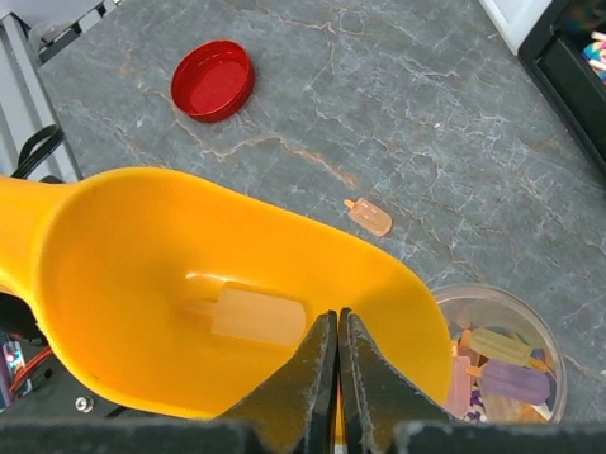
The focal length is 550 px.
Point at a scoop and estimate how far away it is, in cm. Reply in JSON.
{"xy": [119, 247], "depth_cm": 13.4}
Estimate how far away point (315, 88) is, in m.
0.38
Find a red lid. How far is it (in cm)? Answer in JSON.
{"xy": [213, 77], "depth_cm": 41.3}
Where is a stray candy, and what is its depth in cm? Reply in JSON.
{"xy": [370, 217], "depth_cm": 33.7}
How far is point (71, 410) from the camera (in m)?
0.35
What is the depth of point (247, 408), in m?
0.08
